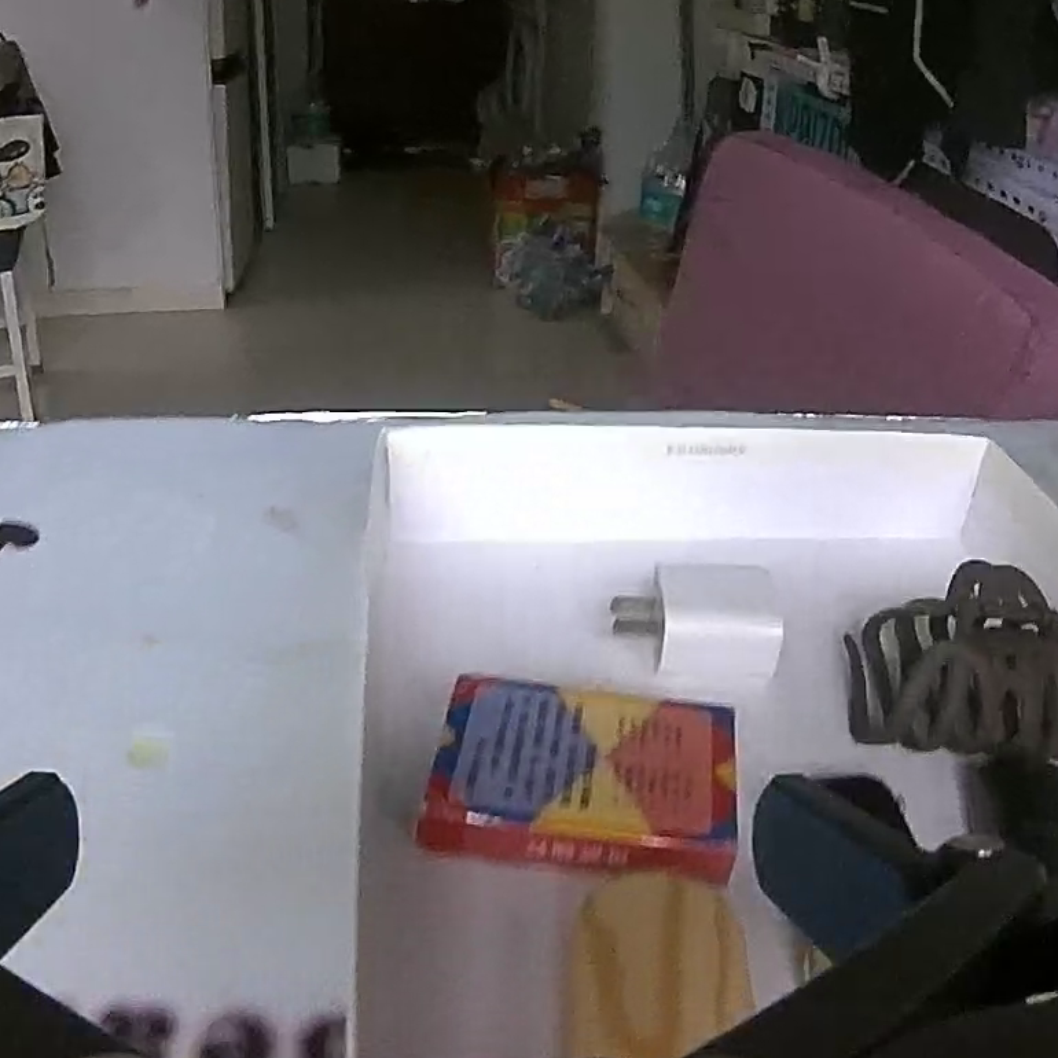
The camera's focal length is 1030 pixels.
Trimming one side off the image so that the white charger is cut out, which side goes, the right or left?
Right
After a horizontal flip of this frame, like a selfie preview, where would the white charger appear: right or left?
Left
